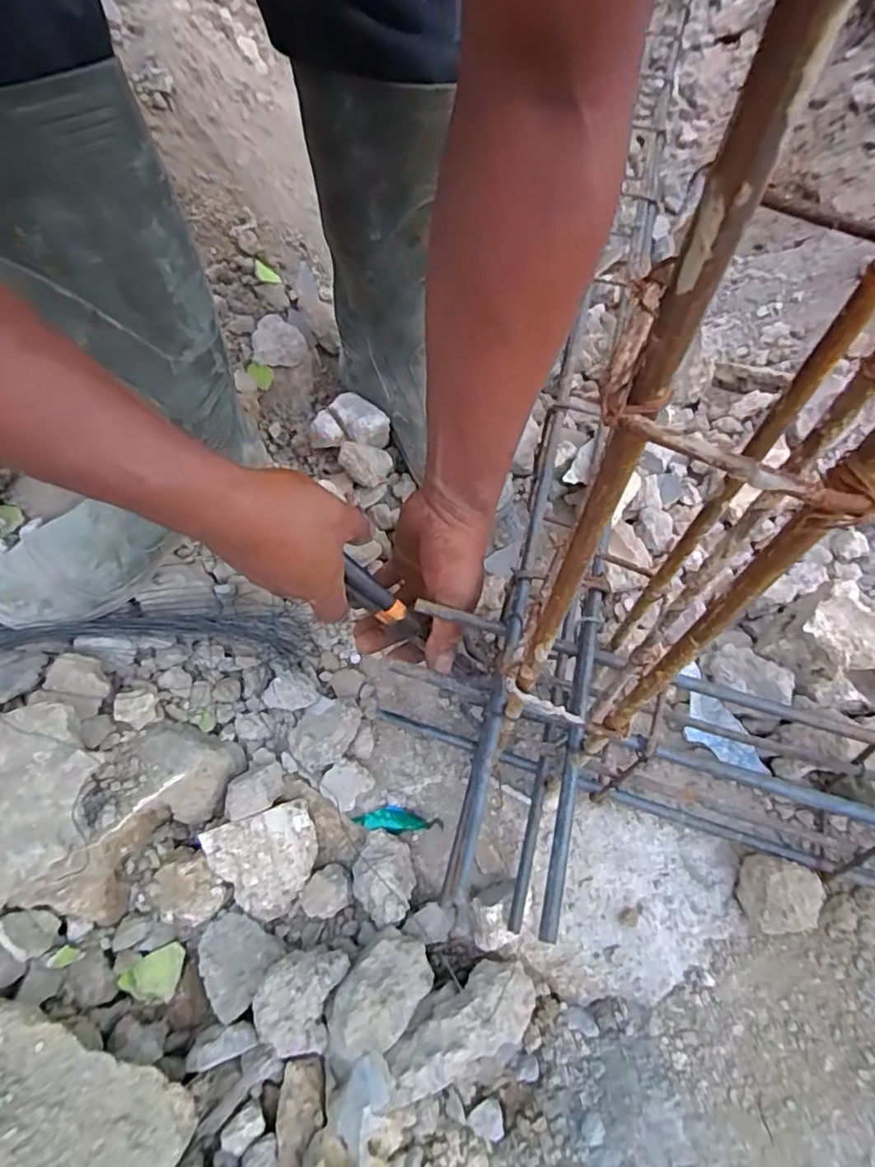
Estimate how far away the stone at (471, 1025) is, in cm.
38.0
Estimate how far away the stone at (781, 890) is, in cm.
43.1
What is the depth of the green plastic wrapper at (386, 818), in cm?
47.5
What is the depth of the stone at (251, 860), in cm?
45.6
